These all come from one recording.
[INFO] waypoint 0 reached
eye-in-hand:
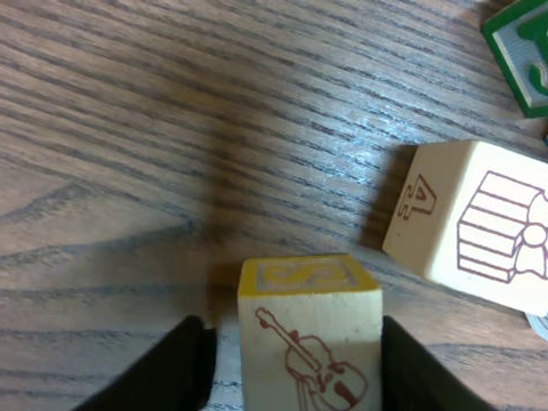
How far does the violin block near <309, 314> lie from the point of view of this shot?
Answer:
The violin block near <309, 314> is at a depth of 75 millimeters.
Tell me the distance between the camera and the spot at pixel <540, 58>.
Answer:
The photo places the spot at pixel <540, 58> at a depth of 86 millimeters.
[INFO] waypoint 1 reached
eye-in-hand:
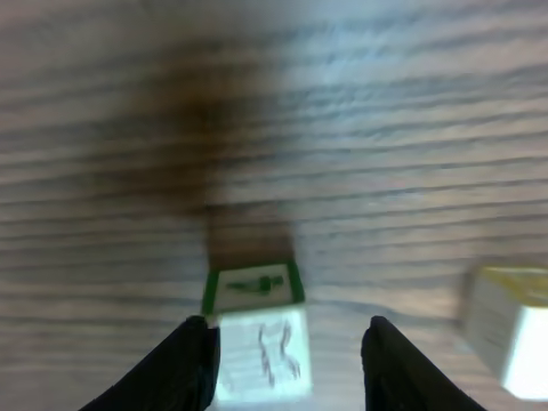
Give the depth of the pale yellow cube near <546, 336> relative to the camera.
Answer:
The camera sees the pale yellow cube near <546, 336> at a depth of 106 millimeters.
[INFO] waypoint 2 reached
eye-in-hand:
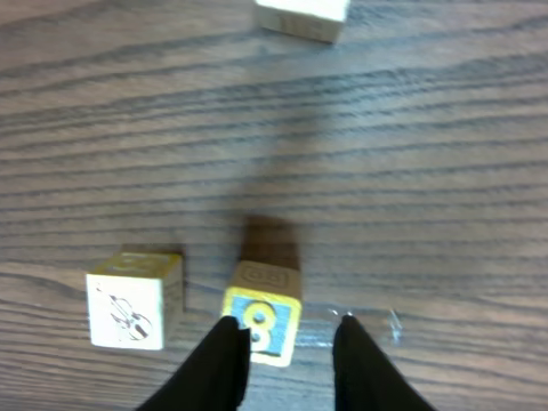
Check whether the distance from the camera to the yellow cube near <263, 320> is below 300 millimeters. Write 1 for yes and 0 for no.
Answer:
1
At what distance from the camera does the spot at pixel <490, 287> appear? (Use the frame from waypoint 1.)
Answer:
The range from the camera to the spot at pixel <490, 287> is 125 millimeters.
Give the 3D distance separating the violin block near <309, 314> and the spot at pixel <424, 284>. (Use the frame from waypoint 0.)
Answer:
The real-world distance between the violin block near <309, 314> and the spot at pixel <424, 284> is approximately 48 millimeters.
